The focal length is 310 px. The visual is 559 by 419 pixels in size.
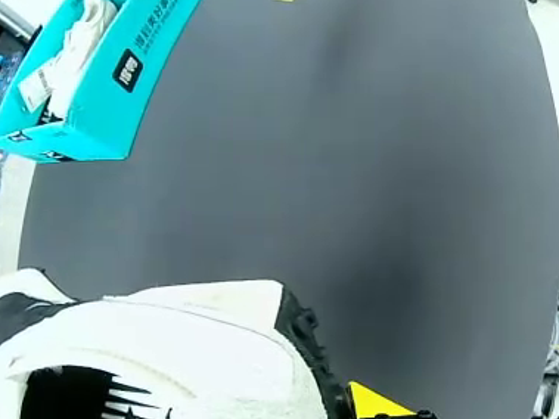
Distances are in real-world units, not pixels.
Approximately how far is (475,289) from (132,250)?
489 millimetres

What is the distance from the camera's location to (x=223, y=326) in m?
0.083

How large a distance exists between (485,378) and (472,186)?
268 mm

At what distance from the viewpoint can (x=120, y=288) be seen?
42.5 cm

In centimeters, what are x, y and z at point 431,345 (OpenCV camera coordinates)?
(19.0, 16.9, 33.1)

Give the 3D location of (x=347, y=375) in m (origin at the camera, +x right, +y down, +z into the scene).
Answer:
(0.082, 0.206, 0.342)

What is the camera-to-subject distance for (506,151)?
0.367m

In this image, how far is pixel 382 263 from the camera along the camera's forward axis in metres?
0.366

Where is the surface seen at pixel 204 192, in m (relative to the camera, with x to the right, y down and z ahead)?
(-0.105, -0.026, 0.429)

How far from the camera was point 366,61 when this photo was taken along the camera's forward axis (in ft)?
1.424

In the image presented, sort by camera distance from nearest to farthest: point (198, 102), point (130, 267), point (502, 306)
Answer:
point (502, 306)
point (130, 267)
point (198, 102)

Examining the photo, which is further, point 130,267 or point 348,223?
point 130,267

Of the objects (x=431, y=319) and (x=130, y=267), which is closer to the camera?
(x=431, y=319)

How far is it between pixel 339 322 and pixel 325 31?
452mm

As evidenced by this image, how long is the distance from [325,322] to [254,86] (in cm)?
35.5

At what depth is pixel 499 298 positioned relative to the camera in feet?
1.069

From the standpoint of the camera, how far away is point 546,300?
308 millimetres

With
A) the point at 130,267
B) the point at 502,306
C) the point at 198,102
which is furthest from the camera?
the point at 198,102

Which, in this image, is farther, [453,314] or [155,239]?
[155,239]

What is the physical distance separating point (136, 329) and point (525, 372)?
47.9 cm

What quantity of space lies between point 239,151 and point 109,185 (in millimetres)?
231

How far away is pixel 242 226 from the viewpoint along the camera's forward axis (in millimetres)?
408

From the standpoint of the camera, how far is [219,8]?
518mm
